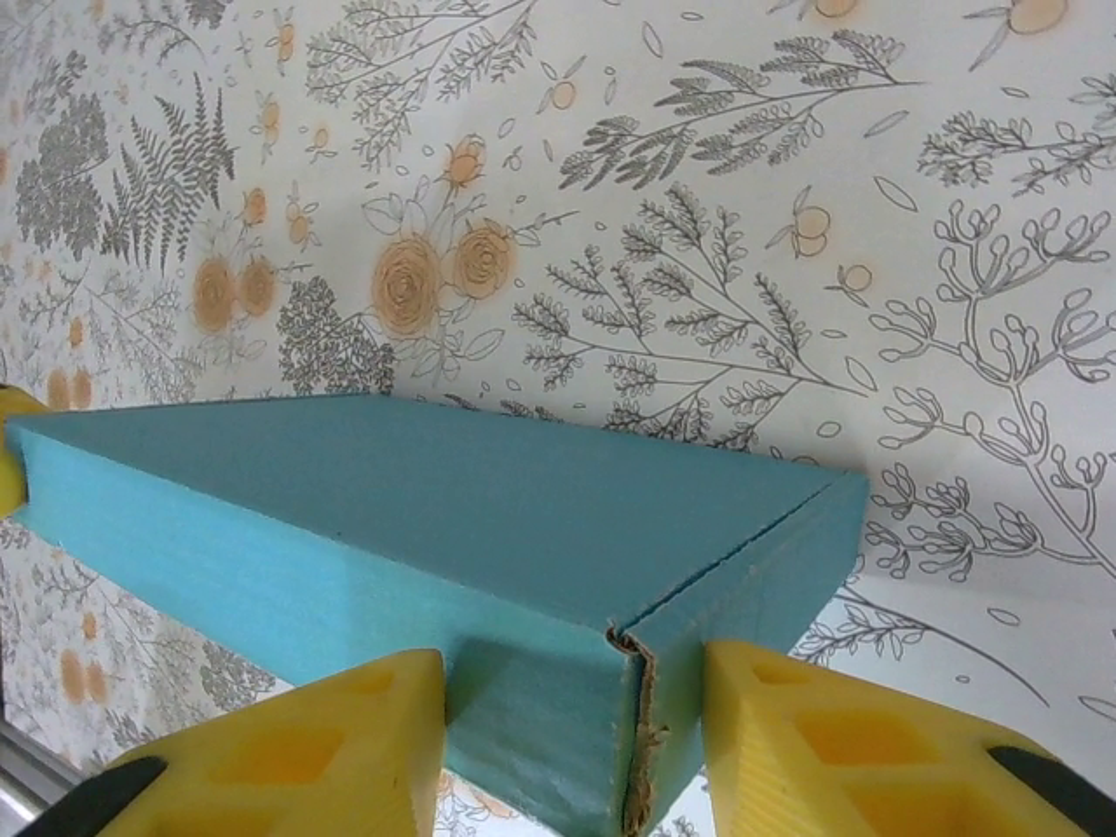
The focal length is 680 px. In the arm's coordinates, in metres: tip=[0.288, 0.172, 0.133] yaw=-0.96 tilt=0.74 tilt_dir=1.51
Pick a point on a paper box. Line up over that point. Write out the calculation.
Paper box: pixel (455, 497)
Spot straight below the gripper: (571, 677)
Offset right in the picture ≈ -0.041 m
Offset up in the picture ≈ 0.020 m
Picture right, in the arm's axes = (cos(yaw), sin(yaw)) = (cos(-0.96), sin(-0.96)) = (0.574, -0.819)
Picture up, in the arm's axes = (-sin(yaw), cos(yaw)) = (0.819, 0.574)
Move = offset right × picture right + offset up × picture up = -0.041 × (0.574, -0.819) + 0.020 × (0.819, 0.574) = (-0.007, 0.045) m
New position = tip + move = (0.288, 0.172) + (-0.007, 0.045) = (0.281, 0.217) m
Distance to move = √((-0.007)² + 0.045²) = 0.046 m
Lined up already (within 0.02 m)? 0.046 ≥ 0.02, so no
